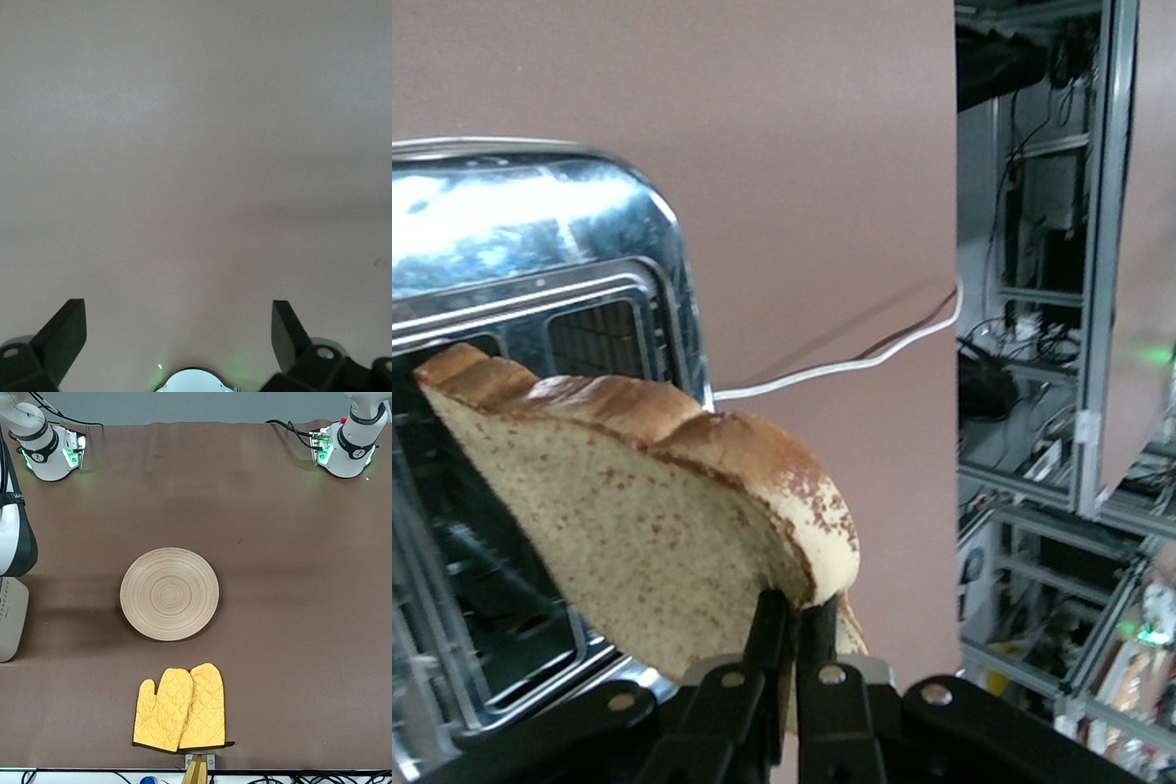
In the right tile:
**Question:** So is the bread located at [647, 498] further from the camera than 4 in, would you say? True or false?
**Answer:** True.

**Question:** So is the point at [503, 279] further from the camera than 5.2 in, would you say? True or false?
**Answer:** True.

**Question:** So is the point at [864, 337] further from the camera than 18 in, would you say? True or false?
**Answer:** True.

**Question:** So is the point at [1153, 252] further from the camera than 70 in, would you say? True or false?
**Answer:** False.

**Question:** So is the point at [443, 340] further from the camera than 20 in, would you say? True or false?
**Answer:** False.

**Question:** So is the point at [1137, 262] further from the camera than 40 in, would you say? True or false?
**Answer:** True.

